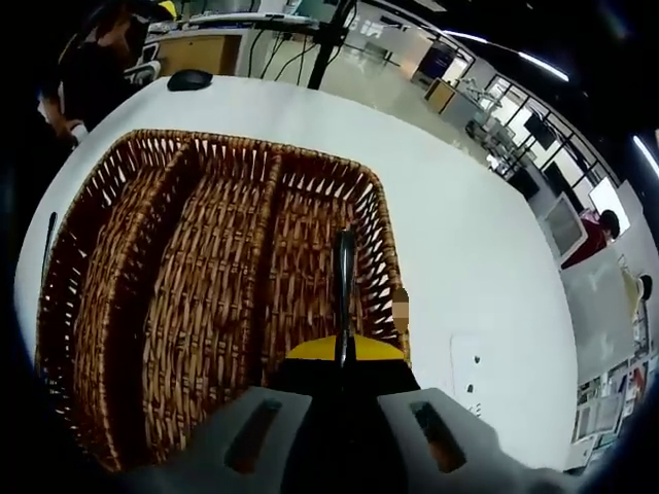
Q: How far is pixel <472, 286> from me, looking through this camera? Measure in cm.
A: 22.2 cm.
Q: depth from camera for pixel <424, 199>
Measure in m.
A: 0.275 m.
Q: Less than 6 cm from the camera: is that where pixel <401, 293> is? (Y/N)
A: N.
